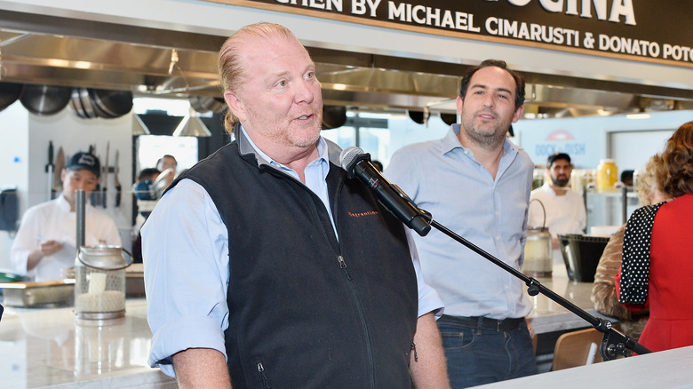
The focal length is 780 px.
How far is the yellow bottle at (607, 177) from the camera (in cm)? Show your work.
Edge pixels: (607, 158), (607, 192)
Actual size across the line of sight: about 30.4 cm
Apparent size = 192 - 158 = 34 px
Depth = focal length * actual size / apparent size = 780 * 30.4 / 34 = 697.4 cm
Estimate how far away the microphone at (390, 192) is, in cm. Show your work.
Edge pixels: (343, 150), (427, 234)
Actual size across the line of sight: about 20.5 cm
Apparent size = sqrt((427 - 343)^2 + (234 - 150)^2) = 119 px
Depth = focal length * actual size / apparent size = 780 * 20.5 / 119 = 134.4 cm
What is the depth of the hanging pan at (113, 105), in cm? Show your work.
Edge pixels: (90, 102), (133, 105)
Actual size across the line of sight: about 26.9 cm
Apparent size = sqrt((133 - 90)^2 + (105 - 102)^2) = 43 px
Depth = focal length * actual size / apparent size = 780 * 26.9 / 43 = 488.0 cm
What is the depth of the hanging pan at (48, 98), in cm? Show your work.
Edge pixels: (19, 98), (69, 102)
Actual size across the line of sight: about 29.4 cm
Apparent size = sqrt((69 - 19)^2 + (102 - 98)^2) = 50 px
Depth = focal length * actual size / apparent size = 780 * 29.4 / 50 = 458.6 cm
